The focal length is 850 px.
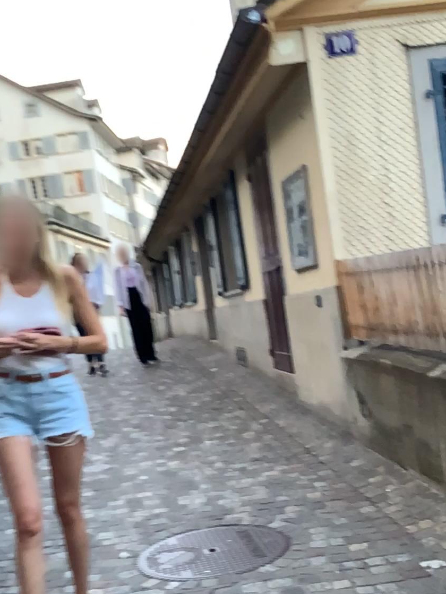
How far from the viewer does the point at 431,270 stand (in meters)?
4.26

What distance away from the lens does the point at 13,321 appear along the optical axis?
3130mm

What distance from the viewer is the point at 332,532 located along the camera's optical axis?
13.2 ft

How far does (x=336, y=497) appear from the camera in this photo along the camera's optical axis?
461cm

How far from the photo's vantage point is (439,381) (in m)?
4.16

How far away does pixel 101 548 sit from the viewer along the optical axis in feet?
13.7

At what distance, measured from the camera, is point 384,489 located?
462 cm

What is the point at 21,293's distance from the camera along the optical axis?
10.4 feet

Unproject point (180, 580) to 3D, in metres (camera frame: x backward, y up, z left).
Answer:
(-3.61, -1.23, 0.18)

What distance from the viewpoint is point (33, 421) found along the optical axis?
312 cm
